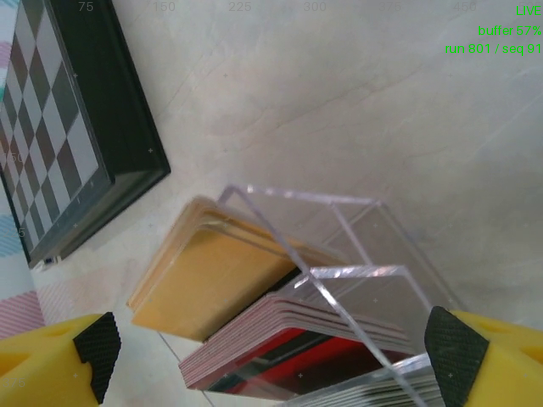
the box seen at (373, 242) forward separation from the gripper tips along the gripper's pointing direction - 51 millimeters
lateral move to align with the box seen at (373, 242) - right 43 millimeters
